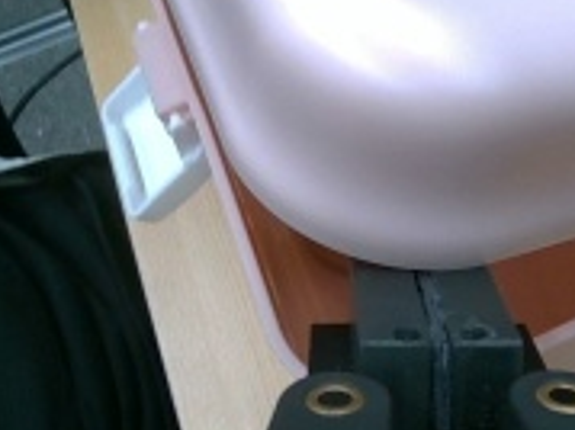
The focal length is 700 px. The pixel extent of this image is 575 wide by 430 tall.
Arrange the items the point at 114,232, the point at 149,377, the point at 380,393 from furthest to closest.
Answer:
1. the point at 114,232
2. the point at 149,377
3. the point at 380,393

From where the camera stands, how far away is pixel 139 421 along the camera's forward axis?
31.1 centimetres

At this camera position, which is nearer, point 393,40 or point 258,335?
point 393,40

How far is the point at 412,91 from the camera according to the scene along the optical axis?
0.076m

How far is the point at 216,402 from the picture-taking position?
270 millimetres

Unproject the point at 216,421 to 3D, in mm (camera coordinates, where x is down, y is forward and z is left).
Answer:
(79, 266, 26)

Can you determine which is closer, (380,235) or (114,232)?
(380,235)

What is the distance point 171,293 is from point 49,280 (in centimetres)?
7.3

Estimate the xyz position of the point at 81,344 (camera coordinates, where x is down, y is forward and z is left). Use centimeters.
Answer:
(5.8, 31.9, 9.1)

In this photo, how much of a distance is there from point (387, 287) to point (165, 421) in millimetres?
250

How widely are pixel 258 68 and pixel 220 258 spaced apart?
0.220m

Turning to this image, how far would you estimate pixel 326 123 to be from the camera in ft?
0.266

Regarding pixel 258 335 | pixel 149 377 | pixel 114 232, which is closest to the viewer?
pixel 258 335

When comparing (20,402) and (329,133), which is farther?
(20,402)

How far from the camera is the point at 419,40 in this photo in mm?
76

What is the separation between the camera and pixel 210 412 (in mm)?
269

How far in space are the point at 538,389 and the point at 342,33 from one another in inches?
1.73

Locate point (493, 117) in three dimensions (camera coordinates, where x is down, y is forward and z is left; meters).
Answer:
(-0.011, 0.075, -0.023)

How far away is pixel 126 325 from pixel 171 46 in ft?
0.582

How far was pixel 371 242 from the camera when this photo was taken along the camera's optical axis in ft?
0.289

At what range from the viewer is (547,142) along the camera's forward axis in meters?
0.077

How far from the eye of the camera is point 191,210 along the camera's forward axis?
1.049 ft

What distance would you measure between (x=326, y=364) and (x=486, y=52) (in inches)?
1.60
